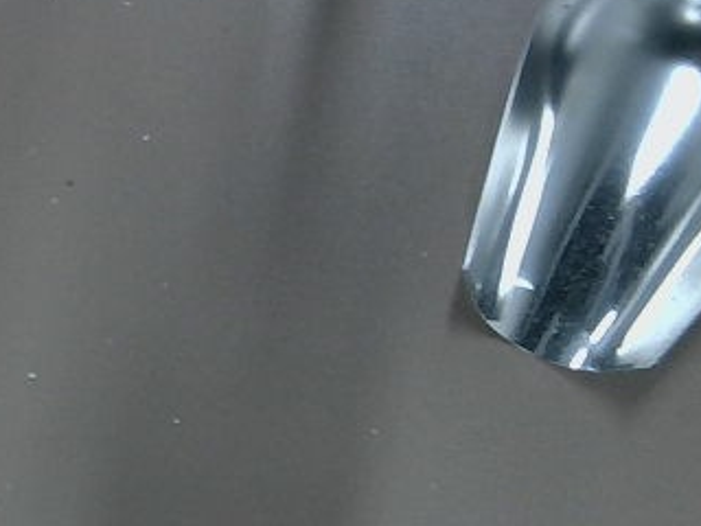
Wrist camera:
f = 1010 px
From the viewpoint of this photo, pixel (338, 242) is 361 millimetres away.
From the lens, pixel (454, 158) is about 364 millimetres away.
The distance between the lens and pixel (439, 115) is 366 millimetres.
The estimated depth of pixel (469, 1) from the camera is 371 millimetres.
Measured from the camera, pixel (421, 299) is 358 millimetres away.
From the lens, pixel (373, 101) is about 367 millimetres away.
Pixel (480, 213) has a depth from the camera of 336 millimetres.
